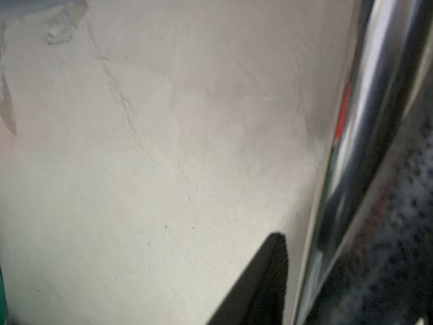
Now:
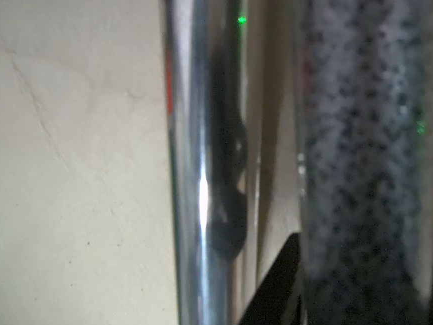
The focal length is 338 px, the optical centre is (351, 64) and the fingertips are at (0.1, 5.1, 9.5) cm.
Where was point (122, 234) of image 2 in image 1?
[197, 217]
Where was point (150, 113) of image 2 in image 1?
[226, 108]
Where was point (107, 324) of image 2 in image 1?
[181, 300]
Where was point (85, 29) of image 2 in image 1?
[171, 37]
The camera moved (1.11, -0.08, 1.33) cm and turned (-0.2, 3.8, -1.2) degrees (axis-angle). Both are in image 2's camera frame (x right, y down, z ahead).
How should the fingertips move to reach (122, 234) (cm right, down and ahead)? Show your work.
In image 1: (197, 217)
Lens distortion: small
Without the rotation = (197, 217) rotated by (0.2, -3.8, 1.2) degrees = (166, 217)
Parallax in x = 166 - 122 = 44 px
Pixels from centre = 166 - 351 = -185 px
Depth = (focal length * move right - pixels from centre * move ahead) / parallax = (338 * 1.11 - (-185) * 1.33) / 44 = (375.18 - (-246.05)) / 44 = 621.23 / 44 = 14.1 cm
Right of the camera ≈ -9.6 cm
Down from the camera ≈ 6.6 cm
From the fingertips = (right, down, depth) - fingertips = (-9.6, 6.6, 14.1) - (0.1, 5.1, 9.5) = (-9.7, 1.5, 4.6) cm
Between the fingers? no
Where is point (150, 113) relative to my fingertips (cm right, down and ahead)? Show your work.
In image 1: (226, 108)
Lens distortion: small
Without the rotation = (226, 108) rotated by (0.2, -3.8, 1.2) degrees = (199, 105)
Parallax in x = 199 - 150 = 49 px
Pixels from centre = 199 - 351 = -152 px
Depth = (focal length * move right - pixels from centre * move ahead) / parallax = (338 * 1.11 - (-152) * 1.33) / 49 = (375.18 - (-202.16)) / 49 = 577.34 / 49 = 11.8 cm
Right of the camera = (x - centre x) * depth / focal length = (150 - 351) * 11.8 / 338 = -7.0 cm
Down from the camera = (y - centre y) * depth / focal length = (113 - 64) * 11.8 / 338 = 1.7 cm
From the fingertips = (right, down, depth) - fingertips = (-7.0, 1.7, 11.8) - (0.1, 5.1, 9.5) = (-7.1, -3.4, 2.3) cm
Between the fingers? no
